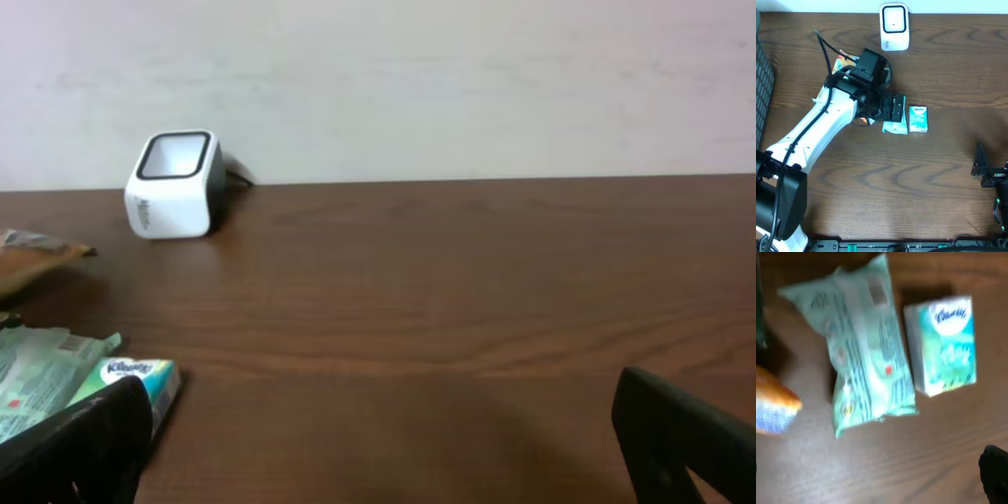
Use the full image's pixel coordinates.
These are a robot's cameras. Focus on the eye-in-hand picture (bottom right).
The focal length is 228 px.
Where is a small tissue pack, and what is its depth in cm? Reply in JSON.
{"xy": [941, 344], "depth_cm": 17.6}
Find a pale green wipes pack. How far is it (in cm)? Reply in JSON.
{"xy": [867, 357], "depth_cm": 15.5}
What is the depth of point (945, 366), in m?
0.181
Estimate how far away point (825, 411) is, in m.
0.194
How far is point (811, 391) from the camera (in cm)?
18.7
